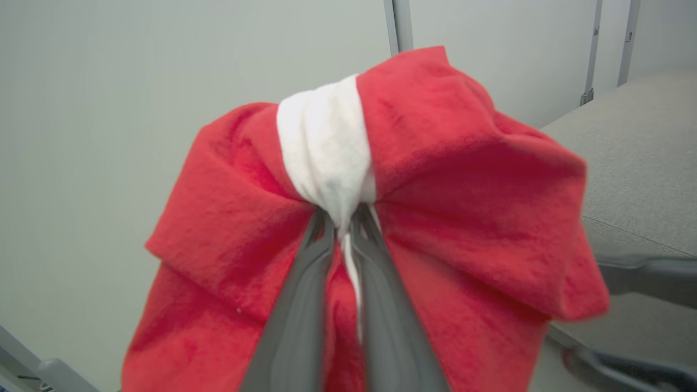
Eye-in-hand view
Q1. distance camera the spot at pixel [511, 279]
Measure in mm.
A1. 75 mm

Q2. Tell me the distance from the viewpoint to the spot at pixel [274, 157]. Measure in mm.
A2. 93 mm

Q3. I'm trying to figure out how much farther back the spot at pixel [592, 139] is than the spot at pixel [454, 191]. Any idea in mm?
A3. 421 mm

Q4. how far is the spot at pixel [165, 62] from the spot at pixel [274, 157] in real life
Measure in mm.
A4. 520 mm

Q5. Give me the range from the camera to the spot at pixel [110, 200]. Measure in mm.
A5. 481 mm

